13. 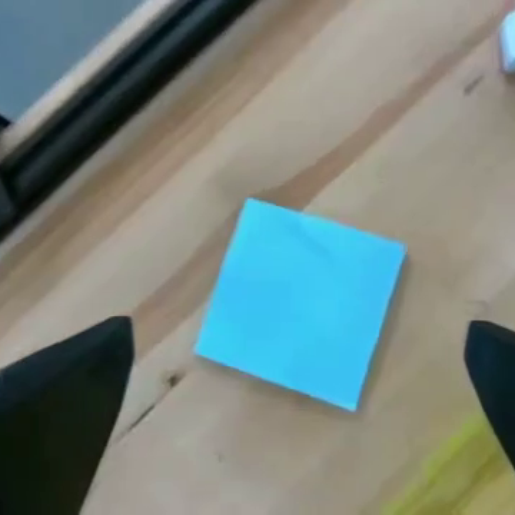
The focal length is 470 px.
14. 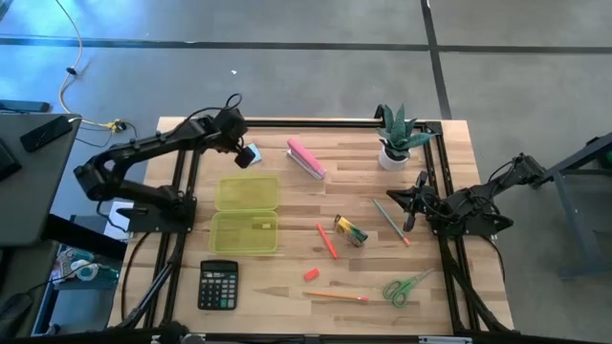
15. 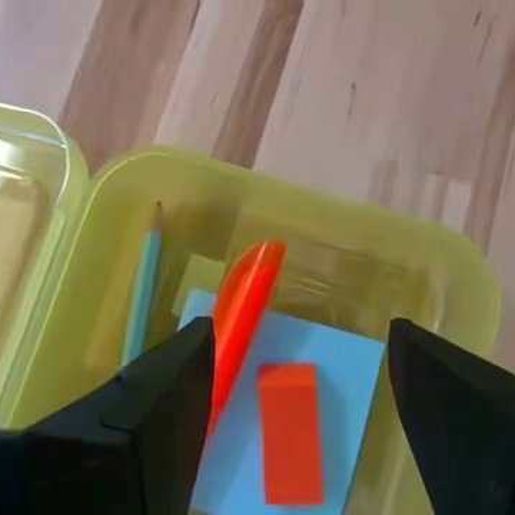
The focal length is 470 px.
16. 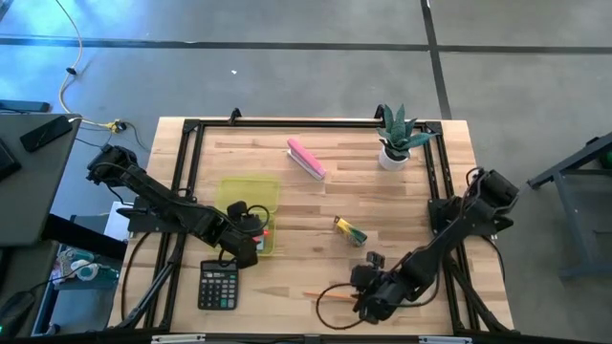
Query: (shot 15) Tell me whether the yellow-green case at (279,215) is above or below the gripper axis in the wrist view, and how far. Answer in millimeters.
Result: Up: 7 mm.
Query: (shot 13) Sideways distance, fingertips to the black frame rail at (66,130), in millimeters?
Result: Left: 110 mm.
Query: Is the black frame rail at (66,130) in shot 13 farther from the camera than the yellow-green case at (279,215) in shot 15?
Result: Yep.
